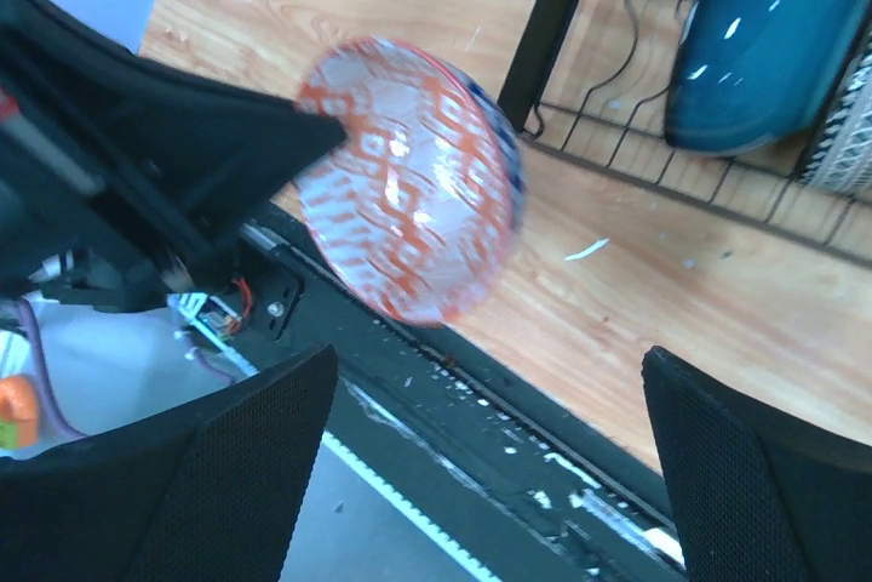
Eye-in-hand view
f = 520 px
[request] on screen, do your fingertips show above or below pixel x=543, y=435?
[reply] The fingertips appear above pixel x=543, y=435 in the image.
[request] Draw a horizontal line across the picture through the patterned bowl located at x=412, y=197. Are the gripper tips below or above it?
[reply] The gripper tips appear below the patterned bowl located at x=412, y=197 in the picture.
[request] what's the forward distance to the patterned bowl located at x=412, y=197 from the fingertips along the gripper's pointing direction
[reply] That'd be 99 mm.
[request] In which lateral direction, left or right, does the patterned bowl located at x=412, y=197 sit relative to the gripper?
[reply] It's left for the patterned bowl located at x=412, y=197.
